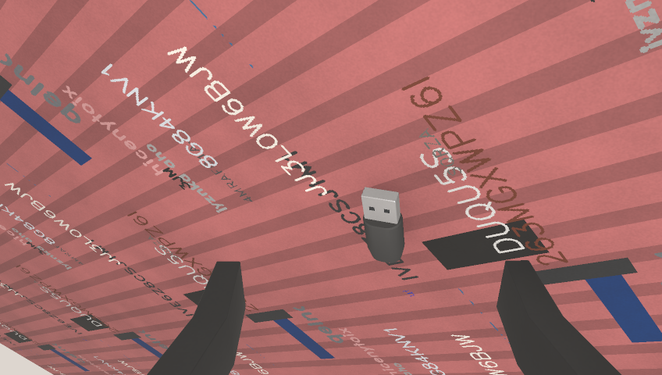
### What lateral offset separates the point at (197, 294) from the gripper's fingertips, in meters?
left by 0.089 meters

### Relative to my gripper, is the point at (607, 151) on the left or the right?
right

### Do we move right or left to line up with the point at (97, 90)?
left

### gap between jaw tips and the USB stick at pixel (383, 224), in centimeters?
3.1 centimeters

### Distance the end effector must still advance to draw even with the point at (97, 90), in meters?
0.065 meters

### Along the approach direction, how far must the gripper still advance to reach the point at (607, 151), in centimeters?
0.6 centimeters

